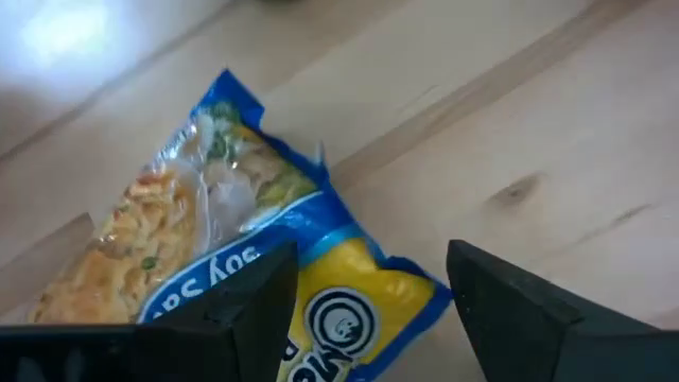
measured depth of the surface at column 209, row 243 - 10.9 cm
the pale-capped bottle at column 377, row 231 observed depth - no pale-capped bottle visible
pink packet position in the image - pink packet not visible
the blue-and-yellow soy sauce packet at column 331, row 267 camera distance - 10.2 cm
